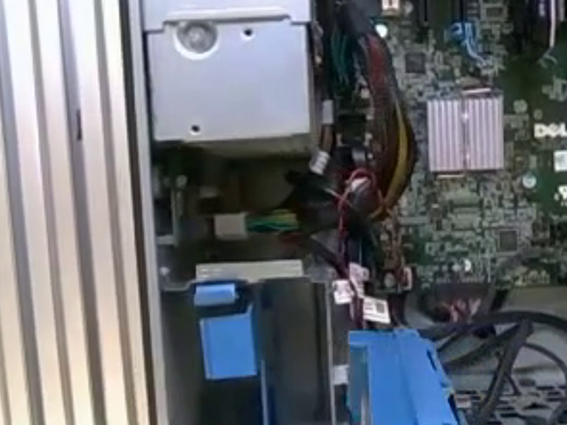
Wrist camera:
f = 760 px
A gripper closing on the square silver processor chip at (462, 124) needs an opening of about 45 millimeters.
